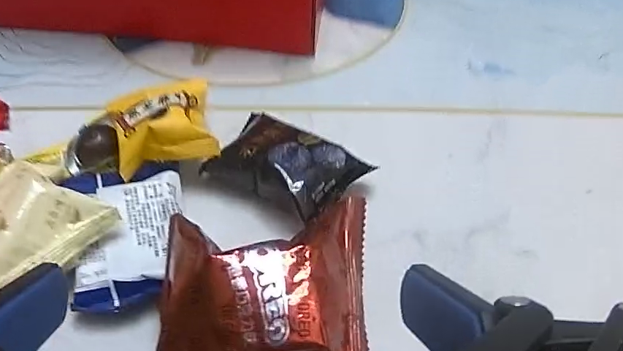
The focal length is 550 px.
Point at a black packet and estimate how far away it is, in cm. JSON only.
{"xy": [274, 160], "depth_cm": 25.9}
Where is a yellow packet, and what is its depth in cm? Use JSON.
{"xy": [27, 223], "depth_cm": 22.3}
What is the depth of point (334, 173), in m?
0.259
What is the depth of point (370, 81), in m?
0.338
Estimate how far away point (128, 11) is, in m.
0.359
